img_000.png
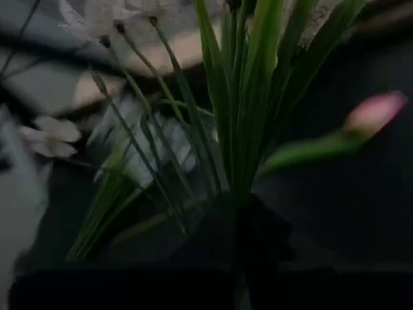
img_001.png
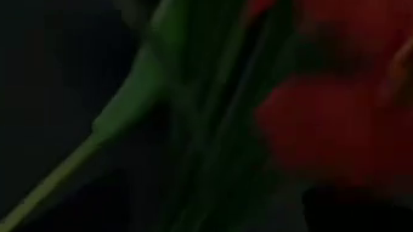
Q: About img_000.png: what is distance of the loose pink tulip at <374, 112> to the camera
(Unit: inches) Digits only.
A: 10.5
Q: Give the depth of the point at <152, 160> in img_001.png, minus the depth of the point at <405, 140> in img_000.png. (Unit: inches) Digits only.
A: -5.7
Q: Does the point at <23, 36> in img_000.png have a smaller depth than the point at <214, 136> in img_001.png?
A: no
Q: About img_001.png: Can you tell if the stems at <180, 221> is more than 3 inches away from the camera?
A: yes
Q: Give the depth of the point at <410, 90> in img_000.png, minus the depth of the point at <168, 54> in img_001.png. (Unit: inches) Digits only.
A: 7.5
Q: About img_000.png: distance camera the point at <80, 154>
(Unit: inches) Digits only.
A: 15.8
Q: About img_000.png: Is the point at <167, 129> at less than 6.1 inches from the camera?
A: no
